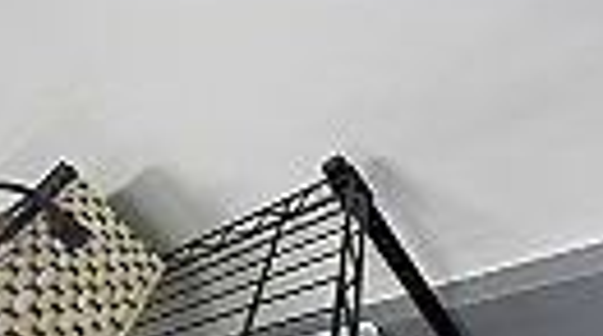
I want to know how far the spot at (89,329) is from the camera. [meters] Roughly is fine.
I'd say 0.36 m.
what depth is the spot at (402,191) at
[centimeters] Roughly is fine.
Depth: 47 cm.
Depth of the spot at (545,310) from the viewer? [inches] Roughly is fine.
Somewhere near 18 in.
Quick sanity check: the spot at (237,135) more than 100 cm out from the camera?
nope
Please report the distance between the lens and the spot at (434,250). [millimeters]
About 498 mm from the camera.
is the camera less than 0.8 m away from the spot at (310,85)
yep
